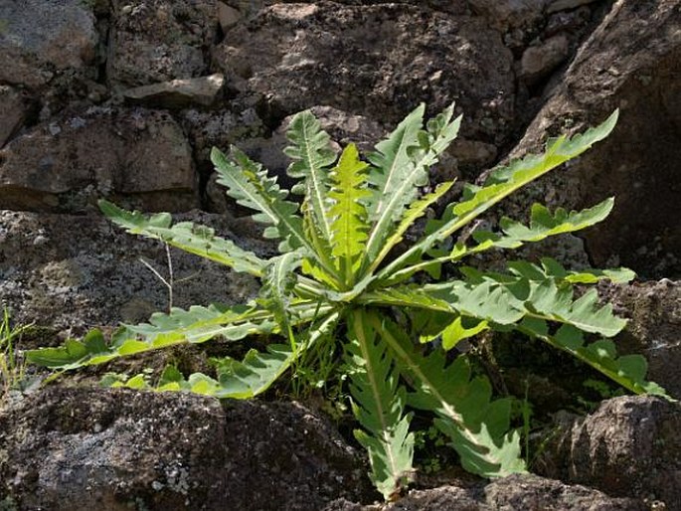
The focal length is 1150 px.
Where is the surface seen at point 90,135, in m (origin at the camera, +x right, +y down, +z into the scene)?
(-0.84, -0.40, 3.86)

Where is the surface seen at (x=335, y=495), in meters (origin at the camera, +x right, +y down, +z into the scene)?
(-0.01, 0.52, 2.51)

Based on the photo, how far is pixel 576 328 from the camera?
9.52ft

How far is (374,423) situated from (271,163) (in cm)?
135

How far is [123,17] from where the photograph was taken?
13.6ft

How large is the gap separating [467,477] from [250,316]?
0.76 m

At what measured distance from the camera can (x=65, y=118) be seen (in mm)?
3910

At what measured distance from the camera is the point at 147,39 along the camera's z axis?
411 cm

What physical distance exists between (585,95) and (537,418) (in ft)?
4.21

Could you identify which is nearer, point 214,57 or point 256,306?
point 256,306

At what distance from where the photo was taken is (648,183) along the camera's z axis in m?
3.75

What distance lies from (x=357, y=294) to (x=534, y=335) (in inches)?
18.7

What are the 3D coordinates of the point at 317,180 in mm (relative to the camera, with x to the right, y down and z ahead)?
(-68, -222, 3400)

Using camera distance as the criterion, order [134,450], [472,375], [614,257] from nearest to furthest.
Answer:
[134,450] → [472,375] → [614,257]

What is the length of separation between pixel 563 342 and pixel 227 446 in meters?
0.91

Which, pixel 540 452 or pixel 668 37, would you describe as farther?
pixel 668 37

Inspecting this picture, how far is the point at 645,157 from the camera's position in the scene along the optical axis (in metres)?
3.76

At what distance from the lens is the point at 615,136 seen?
374 centimetres

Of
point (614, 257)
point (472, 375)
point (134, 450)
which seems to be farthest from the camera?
point (614, 257)

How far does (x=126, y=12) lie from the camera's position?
4145 millimetres

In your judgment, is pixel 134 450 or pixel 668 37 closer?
pixel 134 450

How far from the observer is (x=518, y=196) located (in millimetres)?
3691

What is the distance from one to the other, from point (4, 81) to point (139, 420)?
6.14ft
